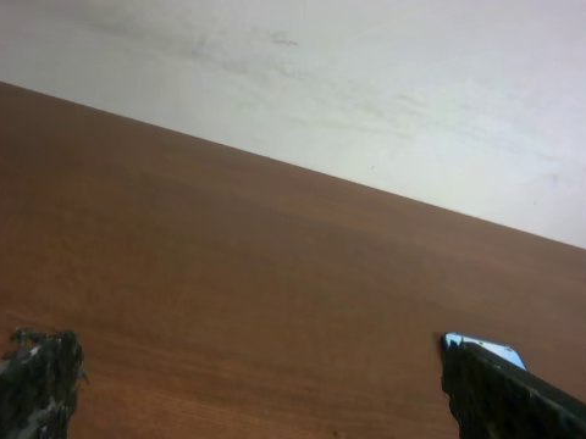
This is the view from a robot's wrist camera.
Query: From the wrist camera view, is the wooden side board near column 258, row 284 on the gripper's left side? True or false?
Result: True.
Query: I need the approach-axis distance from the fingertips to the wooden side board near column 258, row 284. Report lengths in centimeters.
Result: 23.6 centimeters.
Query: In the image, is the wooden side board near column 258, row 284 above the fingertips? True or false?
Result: True.
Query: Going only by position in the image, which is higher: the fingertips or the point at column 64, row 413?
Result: The fingertips.
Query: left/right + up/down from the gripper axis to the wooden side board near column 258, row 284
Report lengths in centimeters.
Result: 1.2 centimeters left, then 14.6 centimeters down.
